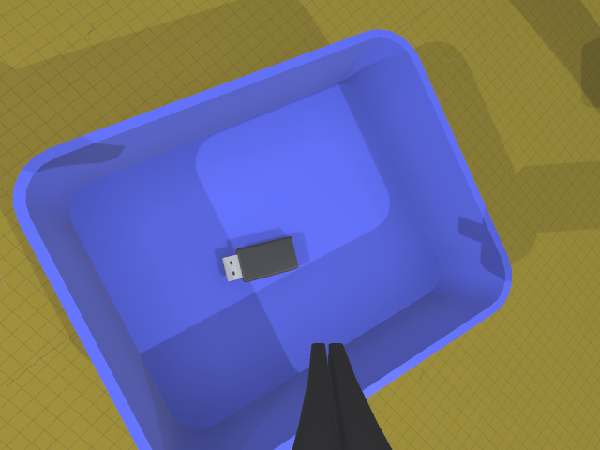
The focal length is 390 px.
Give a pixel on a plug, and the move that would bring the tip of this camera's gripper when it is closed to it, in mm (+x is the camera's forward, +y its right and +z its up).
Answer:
(262,260), offset (118, -30, 17)

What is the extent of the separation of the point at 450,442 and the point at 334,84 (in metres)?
0.254

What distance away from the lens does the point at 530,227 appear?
0.297m

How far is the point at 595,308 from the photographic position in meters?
0.309

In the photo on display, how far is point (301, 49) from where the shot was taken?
0.843ft

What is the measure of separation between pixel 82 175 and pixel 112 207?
26mm

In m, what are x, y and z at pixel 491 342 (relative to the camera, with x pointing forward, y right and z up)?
(0.282, 0.138, -0.085)

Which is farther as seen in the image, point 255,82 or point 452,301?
point 452,301

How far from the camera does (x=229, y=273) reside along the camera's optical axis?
0.743 ft

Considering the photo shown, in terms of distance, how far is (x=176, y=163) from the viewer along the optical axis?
0.751ft

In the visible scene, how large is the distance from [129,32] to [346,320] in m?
0.218

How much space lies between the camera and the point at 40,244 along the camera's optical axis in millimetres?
156

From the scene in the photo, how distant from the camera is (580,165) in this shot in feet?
1.030

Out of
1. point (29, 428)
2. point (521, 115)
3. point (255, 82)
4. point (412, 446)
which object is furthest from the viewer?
point (521, 115)

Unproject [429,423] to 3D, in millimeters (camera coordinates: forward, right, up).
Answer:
(265, 88, -134)

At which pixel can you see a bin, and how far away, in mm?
(249, 179), 240 mm

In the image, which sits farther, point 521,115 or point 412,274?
point 521,115

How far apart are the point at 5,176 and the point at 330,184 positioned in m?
0.182

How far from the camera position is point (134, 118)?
6.64 inches
